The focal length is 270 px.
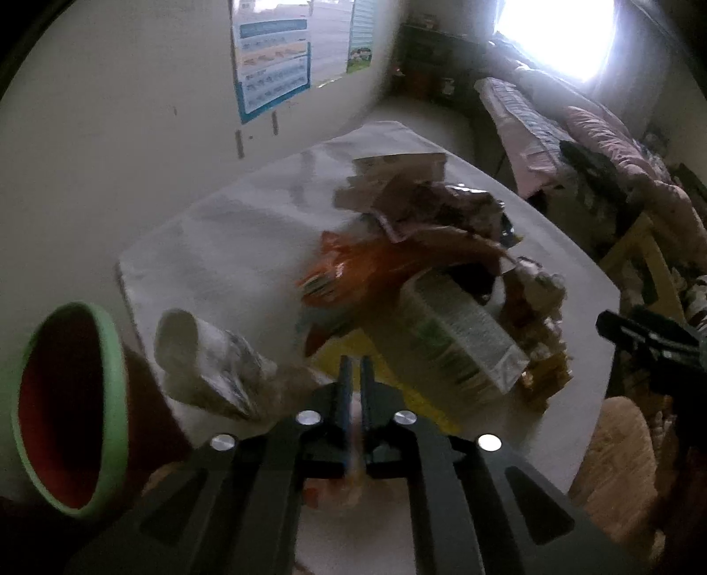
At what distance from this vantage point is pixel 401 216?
0.591ft

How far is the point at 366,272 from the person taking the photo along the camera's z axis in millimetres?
190

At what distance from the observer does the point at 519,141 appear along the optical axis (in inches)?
23.38

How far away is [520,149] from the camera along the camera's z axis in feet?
1.874

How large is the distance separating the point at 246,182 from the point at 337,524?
0.388m

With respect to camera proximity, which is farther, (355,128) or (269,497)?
(355,128)

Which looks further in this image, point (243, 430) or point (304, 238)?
point (304, 238)

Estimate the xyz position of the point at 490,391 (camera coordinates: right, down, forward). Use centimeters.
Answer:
(9.6, 6.5, 16.8)

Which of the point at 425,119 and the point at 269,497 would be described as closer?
the point at 269,497

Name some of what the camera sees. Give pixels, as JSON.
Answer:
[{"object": "wrapper", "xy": [355, 464]}]

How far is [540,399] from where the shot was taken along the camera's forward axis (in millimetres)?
188

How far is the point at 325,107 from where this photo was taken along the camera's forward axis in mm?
935

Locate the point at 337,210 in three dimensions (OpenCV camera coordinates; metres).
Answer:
(-0.019, -0.103, 0.305)

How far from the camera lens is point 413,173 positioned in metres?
0.215

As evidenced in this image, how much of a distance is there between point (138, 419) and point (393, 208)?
270 millimetres

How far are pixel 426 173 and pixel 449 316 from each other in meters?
0.128

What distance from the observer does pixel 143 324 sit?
0.206 metres

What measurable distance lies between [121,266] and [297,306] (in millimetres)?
235
